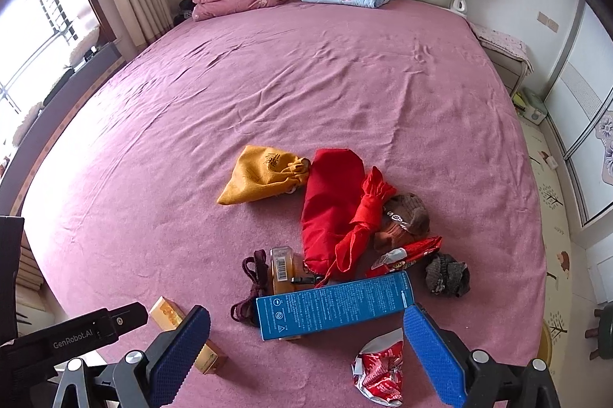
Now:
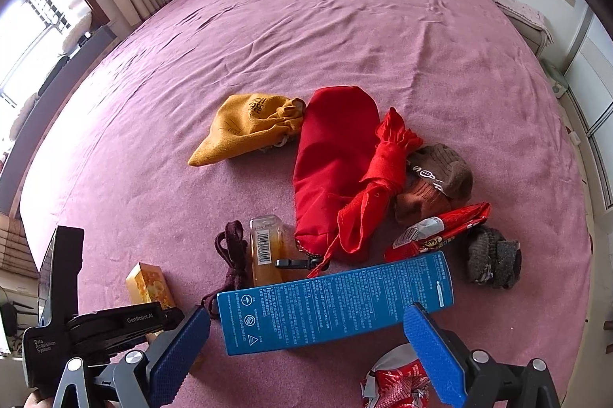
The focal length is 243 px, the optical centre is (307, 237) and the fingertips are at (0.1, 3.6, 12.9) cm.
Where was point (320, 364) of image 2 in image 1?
[321, 352]
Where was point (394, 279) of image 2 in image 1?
[372, 288]
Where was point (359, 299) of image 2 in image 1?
[349, 301]
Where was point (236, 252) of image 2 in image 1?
[262, 272]
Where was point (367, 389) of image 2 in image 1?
[356, 368]
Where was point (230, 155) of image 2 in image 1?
[253, 198]
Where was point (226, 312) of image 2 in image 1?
[262, 310]
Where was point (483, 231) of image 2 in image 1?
[437, 256]
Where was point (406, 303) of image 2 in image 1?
[380, 304]
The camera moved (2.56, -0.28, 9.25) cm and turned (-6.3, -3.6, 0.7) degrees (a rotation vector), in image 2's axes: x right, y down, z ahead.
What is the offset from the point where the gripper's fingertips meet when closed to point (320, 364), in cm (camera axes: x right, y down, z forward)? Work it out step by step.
In image 1: (321, 352)
Lens distortion: large, but it mostly cancels out here
With the camera's turn undone = (321, 352) rotated by (6.3, 3.6, -0.7) degrees = (337, 321)
Shift in y = 321 - 364 = -43 px
Pixels from centre = 321 - 237 = 84 px
Depth = (focal length * move down - pixels from centre * move ahead) / shift = (243 * (-0.28) - 84 * 9.25) / (-43) = (-68.04 - 777) / (-43) = -845.04 / (-43) = 19.7 cm
Right of the camera ~ 1.1 cm
Down from the camera ~ 11.4 cm
Offset = (right, down, depth) - fingertips = (1.1, 11.4, 19.7) - (0.1, 3.6, 12.9) = (1.0, 7.8, 6.8) cm
Would the fingertips close on that exact spot? no
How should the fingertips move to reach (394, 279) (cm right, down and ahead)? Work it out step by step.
In image 1: (372, 288)
Lens distortion: too large to triangulate
Estimated depth ~ 16.4 cm
Right of the camera ~ 6.2 cm
Down from the camera ~ 2.9 cm
Offset = (right, down, depth) - fingertips = (6.2, 2.9, 16.4) - (0.1, 3.6, 12.9) = (6.1, -0.7, 3.5) cm
Would the fingertips close on that exact spot? no
